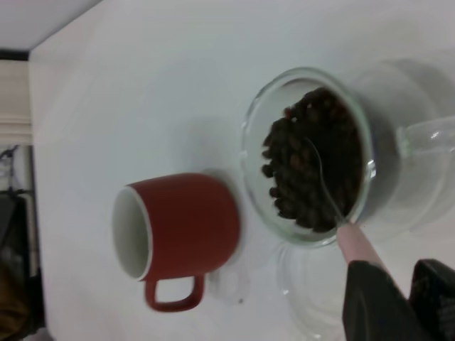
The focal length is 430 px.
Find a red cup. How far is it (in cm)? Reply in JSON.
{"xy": [175, 225], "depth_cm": 33.4}
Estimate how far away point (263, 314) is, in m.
0.36
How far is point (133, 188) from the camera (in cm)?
34.5
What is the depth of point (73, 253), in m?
0.76
